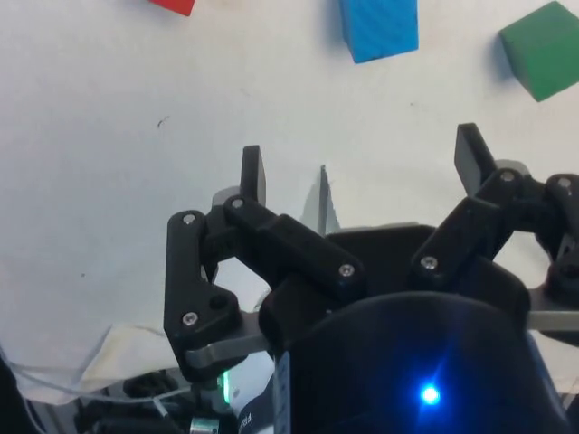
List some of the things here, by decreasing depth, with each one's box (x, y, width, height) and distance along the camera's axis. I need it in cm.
- green block: [500, 2, 79, 99]; 42.9 cm
- blue block: [339, 0, 80, 63]; 40.1 cm

